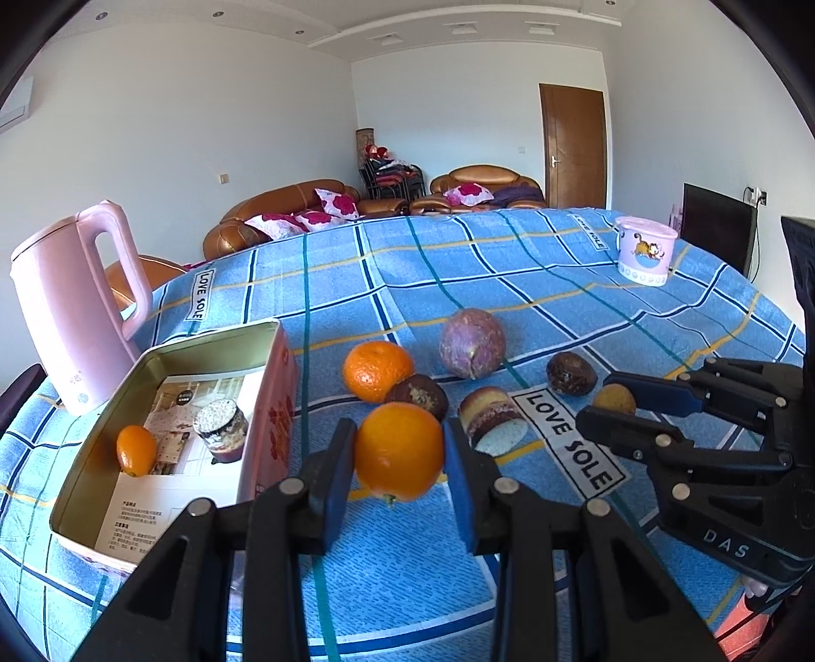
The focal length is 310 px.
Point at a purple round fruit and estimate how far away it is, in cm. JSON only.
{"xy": [473, 341], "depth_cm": 19.5}
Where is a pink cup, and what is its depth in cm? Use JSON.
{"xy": [646, 242], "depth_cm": 30.7}
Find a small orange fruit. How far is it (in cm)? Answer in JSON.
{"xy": [137, 437], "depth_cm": 15.5}
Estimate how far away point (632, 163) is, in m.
2.47
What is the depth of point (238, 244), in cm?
201.9
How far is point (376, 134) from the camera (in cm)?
371.5
